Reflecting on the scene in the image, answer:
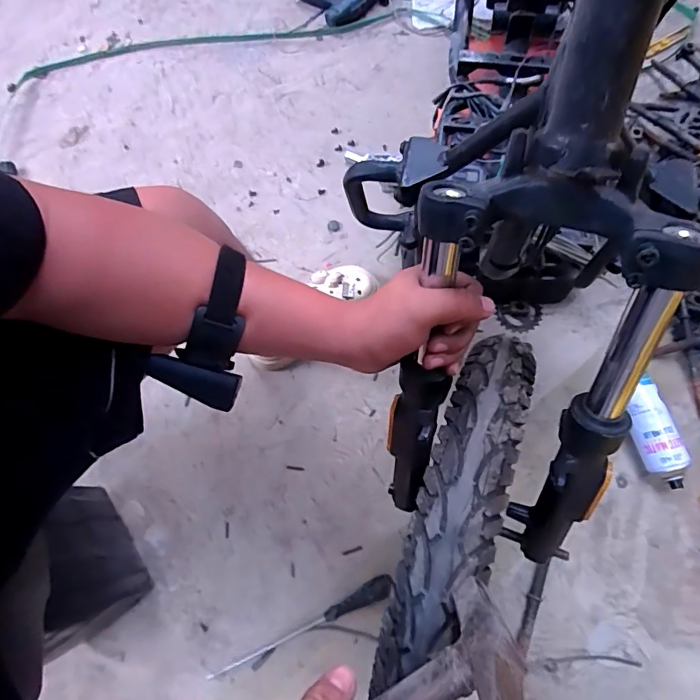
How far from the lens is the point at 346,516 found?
0.838 m

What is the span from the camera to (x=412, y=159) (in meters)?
0.409

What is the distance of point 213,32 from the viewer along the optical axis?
49.06 inches

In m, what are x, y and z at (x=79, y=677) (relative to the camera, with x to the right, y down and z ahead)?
(-0.430, 0.518, 0.819)

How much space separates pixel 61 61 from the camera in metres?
1.223

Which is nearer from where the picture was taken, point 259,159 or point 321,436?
point 321,436

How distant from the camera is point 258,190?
1065 millimetres

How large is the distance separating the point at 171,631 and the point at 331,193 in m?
0.872

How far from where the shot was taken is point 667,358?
0.840m

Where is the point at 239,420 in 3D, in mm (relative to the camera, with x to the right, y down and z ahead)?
(-204, 126, 900)

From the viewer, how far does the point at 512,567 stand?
77.1 centimetres

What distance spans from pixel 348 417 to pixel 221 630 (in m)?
0.393

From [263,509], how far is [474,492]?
59.3 centimetres

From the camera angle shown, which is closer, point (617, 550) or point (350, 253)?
point (617, 550)

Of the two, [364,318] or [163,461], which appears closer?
[364,318]

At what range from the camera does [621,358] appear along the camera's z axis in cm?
32.5

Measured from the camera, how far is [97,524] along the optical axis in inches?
30.48

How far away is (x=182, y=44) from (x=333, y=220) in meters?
0.636

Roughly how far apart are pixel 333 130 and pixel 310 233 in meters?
0.285

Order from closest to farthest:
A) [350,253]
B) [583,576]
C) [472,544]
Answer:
[472,544]
[583,576]
[350,253]

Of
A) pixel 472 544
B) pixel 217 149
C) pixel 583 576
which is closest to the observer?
pixel 472 544

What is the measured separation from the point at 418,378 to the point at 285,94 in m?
1.033

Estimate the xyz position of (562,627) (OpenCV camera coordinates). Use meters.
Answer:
(0.325, 0.418, 0.745)
